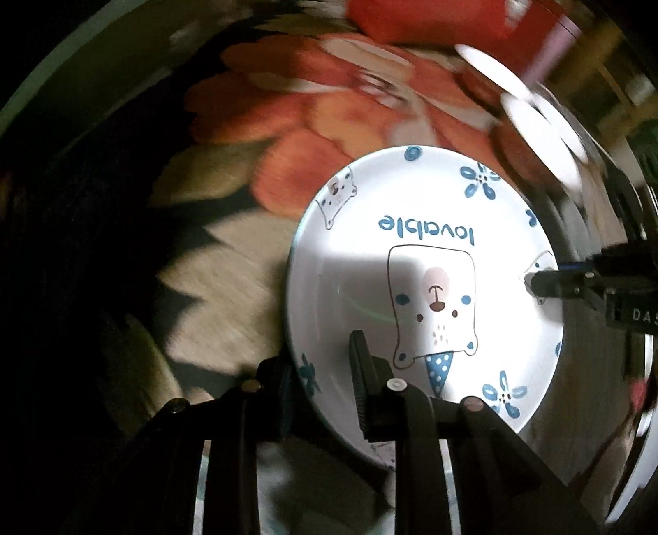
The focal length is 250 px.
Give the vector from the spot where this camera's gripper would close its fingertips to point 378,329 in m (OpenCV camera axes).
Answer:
(0.027, -0.005, 0.002)

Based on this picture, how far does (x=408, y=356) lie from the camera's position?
0.430 feet

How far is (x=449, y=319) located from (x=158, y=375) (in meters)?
0.18

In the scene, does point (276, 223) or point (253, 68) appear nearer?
point (276, 223)

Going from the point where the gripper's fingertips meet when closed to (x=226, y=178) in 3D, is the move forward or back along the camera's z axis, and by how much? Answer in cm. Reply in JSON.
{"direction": "forward", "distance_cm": 2.4}

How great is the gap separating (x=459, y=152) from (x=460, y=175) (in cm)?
7.6

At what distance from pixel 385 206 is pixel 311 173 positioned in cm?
5.7

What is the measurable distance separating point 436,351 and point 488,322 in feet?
0.15

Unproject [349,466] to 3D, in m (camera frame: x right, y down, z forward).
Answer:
(0.013, 0.117, 0.121)

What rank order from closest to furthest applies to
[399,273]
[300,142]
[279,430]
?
[279,430] → [399,273] → [300,142]

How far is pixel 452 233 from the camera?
149mm

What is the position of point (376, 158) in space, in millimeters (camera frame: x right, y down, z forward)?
(26, -63, 125)

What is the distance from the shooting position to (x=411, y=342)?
5.25 inches

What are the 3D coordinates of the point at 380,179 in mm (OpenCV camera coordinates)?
(29, -54, 134)

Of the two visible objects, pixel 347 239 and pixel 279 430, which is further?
pixel 347 239

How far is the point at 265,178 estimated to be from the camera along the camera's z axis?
6.19 inches

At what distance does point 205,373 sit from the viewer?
0.13 m

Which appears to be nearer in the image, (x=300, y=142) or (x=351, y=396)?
(x=351, y=396)

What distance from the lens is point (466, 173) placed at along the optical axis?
13.7 cm

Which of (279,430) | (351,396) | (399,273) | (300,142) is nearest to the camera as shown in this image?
(279,430)

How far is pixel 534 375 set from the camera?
115 mm

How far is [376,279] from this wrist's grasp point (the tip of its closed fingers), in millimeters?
42

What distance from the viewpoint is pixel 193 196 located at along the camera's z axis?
148mm

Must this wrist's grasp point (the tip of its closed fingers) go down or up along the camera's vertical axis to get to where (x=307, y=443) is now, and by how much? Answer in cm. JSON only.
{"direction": "down", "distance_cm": 6.3}

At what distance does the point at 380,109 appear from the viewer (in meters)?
0.19

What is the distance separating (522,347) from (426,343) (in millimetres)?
77

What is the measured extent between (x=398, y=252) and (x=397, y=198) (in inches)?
1.28
